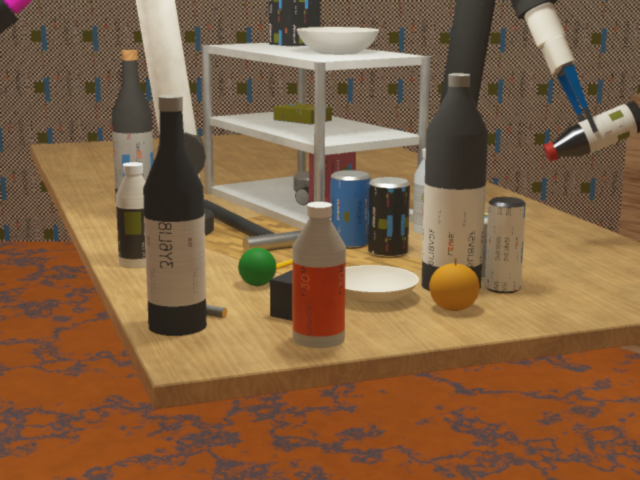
the can at (350, 207)–the bottle at (174, 231) distance (meters) = 0.48
the spot at (458, 293)–the spot at (361, 205) distance (meters) = 0.37
the spot at (322, 378)–the spot at (189, 126) distance (meters) = 0.68
the spot at (175, 253)–the spot at (384, 222) distance (meters) = 0.47
the can at (350, 207) camera range (meters) = 1.71
closer one (the spot at (427, 339), the spot at (384, 222)) = spot at (427, 339)
